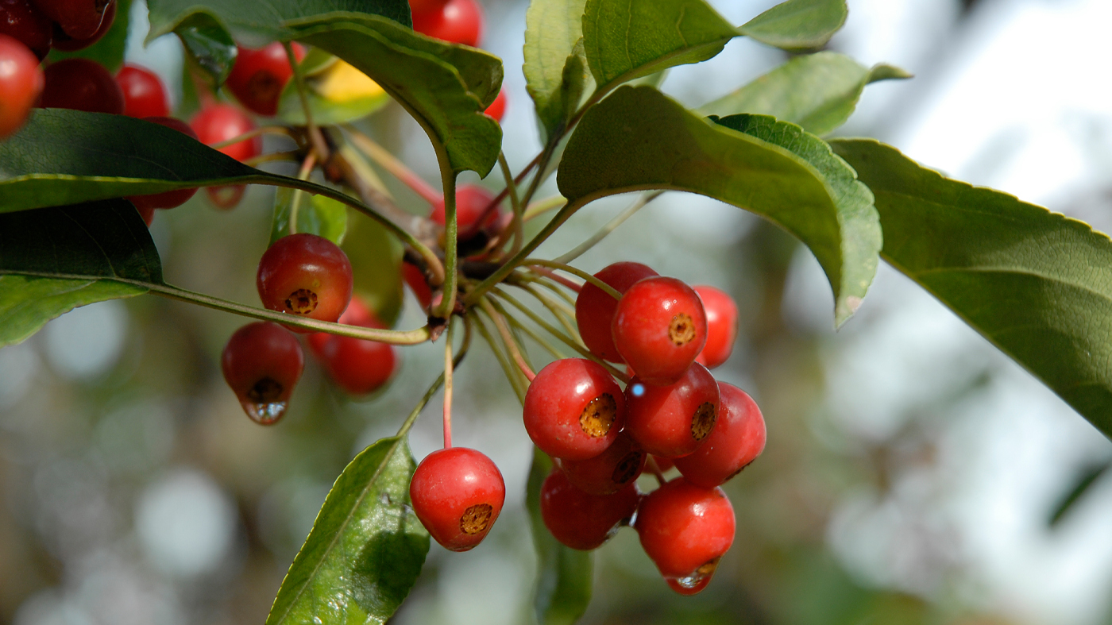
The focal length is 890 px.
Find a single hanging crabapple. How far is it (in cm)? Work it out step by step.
Position in the image: (685, 532)
Endpoints: (680, 477), (692, 593)
Apparent size = √((692 - 680)² + (593 - 477)²) = 117 px
Actual size ≈ 1.2 cm
Distance = focal length × actual size / apparent size = 890 × 1.2 / 117 = 9.1 cm
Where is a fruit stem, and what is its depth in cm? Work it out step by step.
Position in the image: (447, 387)
Endpoints: (447, 449), (448, 319)
Apparent size = √((448 - 447)² + (449 - 319)²) = 130 px
Actual size ≈ 1.3 cm
Distance = focal length × actual size / apparent size = 890 × 1.3 / 130 = 8.9 cm
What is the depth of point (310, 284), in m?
0.088
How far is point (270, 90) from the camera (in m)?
0.129
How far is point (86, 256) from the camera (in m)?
0.079
